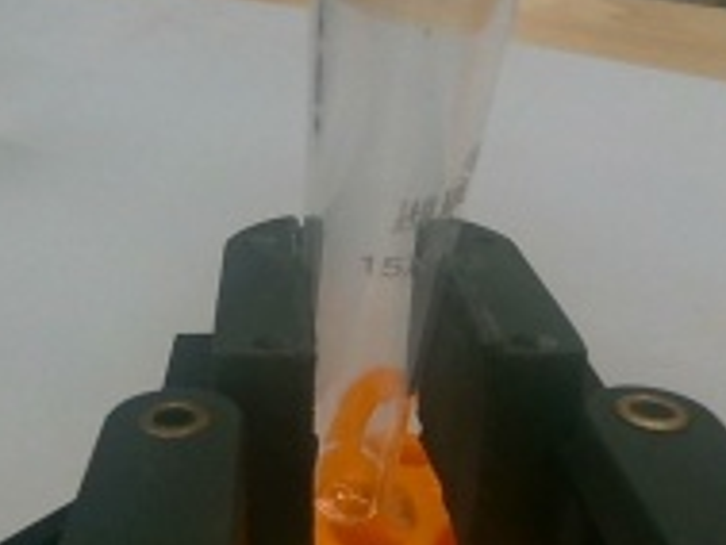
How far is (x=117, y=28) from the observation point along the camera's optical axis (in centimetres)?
43.2

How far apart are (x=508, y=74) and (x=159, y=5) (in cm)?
19.8

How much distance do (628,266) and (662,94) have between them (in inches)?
4.20

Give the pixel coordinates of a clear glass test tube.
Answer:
(416, 128)

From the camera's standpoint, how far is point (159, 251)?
30.3 cm

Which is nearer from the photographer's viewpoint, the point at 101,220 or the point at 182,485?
the point at 182,485

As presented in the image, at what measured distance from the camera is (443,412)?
9.2cm

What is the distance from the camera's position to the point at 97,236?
31.1 cm

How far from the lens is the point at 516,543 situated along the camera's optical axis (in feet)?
0.283

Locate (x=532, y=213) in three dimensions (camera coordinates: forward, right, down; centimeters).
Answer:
(30.5, 6.0, -2.1)

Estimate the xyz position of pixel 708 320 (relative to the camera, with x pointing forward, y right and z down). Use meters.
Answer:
(0.263, 0.105, 0.015)

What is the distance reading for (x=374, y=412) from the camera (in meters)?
0.098

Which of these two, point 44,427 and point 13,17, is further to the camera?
point 13,17

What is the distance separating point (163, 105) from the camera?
375mm

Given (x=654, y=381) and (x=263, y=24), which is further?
(x=263, y=24)

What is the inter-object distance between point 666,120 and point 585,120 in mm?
31

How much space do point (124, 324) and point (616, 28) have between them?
293 mm

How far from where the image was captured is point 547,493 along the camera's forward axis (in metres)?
0.084
